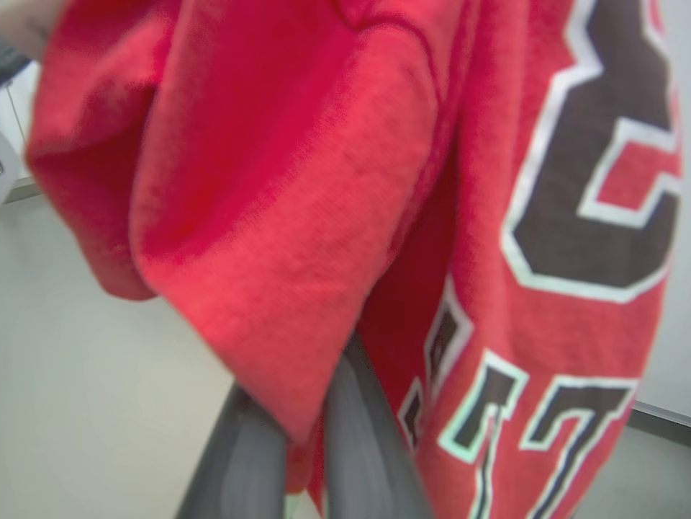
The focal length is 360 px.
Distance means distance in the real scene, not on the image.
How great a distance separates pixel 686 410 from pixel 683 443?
105mm

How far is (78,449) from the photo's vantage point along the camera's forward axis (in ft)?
1.699

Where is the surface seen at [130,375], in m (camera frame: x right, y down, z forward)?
(-0.409, 0.221, 0.629)

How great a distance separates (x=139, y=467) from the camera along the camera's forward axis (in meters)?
0.557

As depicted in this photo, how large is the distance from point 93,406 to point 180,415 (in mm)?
150

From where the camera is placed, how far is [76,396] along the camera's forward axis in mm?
576

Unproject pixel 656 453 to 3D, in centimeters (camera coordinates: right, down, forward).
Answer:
(56.1, 34.9, 66.0)

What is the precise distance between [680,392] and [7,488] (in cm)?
107.1

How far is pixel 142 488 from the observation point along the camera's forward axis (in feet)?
1.763

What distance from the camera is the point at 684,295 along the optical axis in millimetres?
557

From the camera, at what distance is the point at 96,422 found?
1.811 ft

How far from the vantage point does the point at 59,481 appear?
47.3cm

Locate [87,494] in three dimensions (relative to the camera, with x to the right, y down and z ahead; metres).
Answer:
(-0.403, 0.370, 0.499)

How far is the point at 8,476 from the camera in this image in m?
0.457

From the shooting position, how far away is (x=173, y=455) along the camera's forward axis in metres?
0.576
